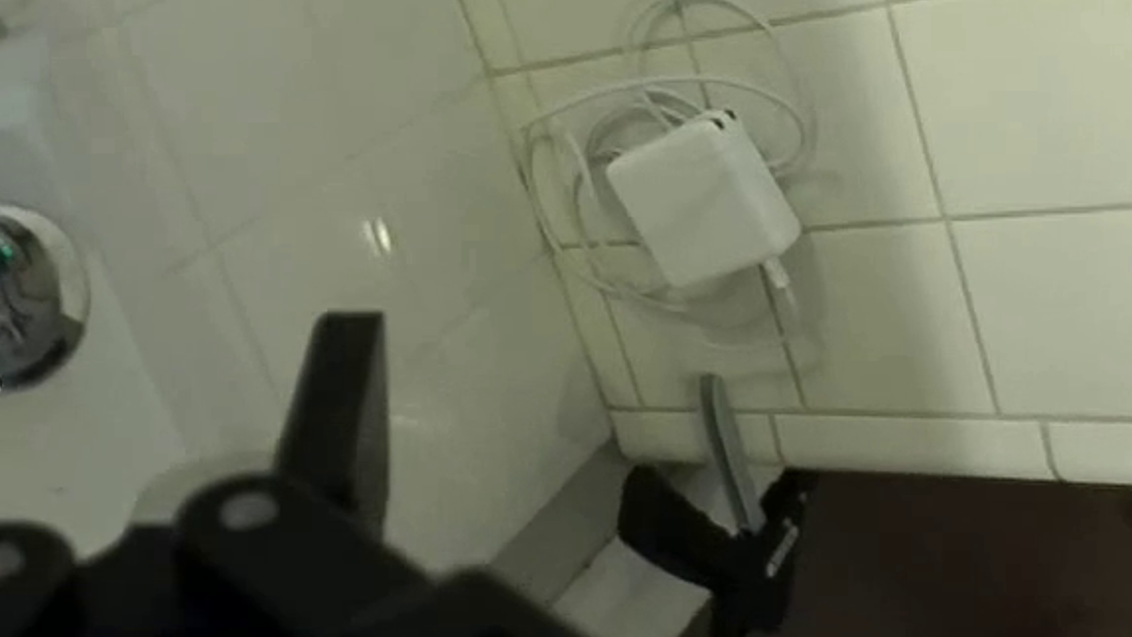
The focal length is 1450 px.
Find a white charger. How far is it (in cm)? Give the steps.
Location: (689, 182)
Endpoints: (666, 133), (740, 269)
Size in the image = sqrt((740 - 666)^2 + (269 - 133)^2) = 155 px
True size: about 8.1 cm
Depth = focal length * true size / size in the image = 1450 * 8.1 / 155 = 75.8 cm
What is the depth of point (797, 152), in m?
0.734
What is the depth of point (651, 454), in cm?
88.8
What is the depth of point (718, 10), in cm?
72.3
